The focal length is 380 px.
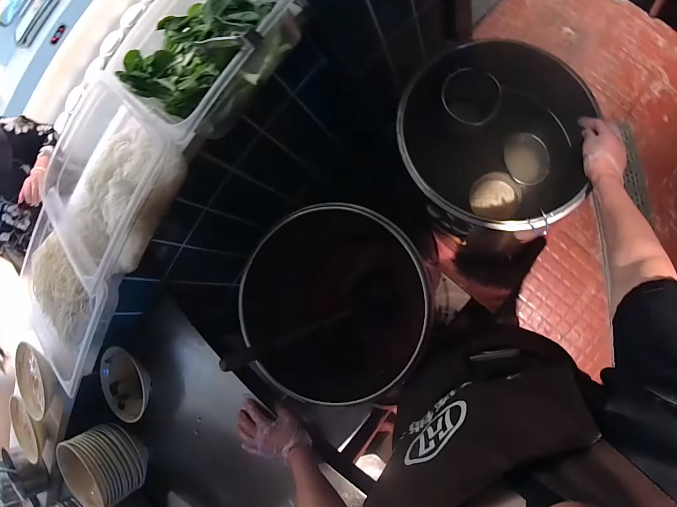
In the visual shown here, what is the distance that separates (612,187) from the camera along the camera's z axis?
0.45 meters

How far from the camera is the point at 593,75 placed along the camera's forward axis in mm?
1225

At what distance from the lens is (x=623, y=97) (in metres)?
1.16

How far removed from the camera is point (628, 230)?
0.36 m

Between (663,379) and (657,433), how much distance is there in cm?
4.8

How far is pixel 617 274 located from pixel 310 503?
51.0cm

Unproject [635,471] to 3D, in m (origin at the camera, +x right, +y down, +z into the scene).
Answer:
(0.170, 0.133, 0.146)

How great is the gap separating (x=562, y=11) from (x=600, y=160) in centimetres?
140.3

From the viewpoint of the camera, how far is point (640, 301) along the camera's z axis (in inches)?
10.92

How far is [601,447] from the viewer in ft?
0.58

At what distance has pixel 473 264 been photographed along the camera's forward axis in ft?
3.54

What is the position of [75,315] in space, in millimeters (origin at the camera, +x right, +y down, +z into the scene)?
(-473, 105, 551)

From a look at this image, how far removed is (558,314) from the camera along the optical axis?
1190mm

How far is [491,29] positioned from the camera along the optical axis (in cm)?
130.6

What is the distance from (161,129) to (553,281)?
129.4cm

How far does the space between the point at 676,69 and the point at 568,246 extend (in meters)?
1.08

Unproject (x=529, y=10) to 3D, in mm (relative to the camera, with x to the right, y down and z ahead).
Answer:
(835, -1150, 1340)

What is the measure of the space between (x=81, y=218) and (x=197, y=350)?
1.144ft
